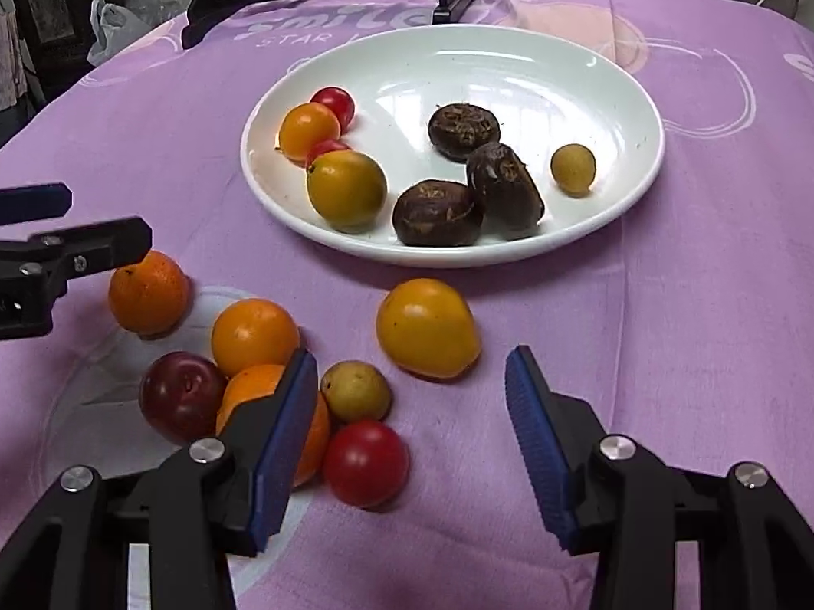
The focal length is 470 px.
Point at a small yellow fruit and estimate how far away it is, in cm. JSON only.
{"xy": [427, 326], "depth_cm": 17.2}
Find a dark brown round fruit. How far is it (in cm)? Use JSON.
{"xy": [435, 214], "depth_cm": 21.1}
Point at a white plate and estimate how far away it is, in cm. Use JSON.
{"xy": [550, 90], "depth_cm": 32.1}
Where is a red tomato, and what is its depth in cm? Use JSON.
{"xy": [367, 464], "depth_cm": 14.3}
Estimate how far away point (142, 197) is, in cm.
29.8
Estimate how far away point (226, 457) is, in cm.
7.3
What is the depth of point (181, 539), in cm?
5.3
